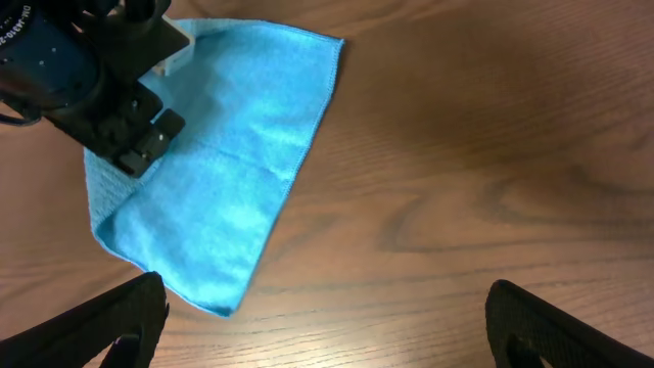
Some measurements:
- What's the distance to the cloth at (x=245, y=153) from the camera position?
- 33.8 cm
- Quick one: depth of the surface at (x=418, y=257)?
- 29.4 cm
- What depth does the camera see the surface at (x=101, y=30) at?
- 24.5 cm
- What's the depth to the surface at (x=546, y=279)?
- 27.3 cm
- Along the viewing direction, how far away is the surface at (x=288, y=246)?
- 31.5 cm
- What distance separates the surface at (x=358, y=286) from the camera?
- 29.8 cm
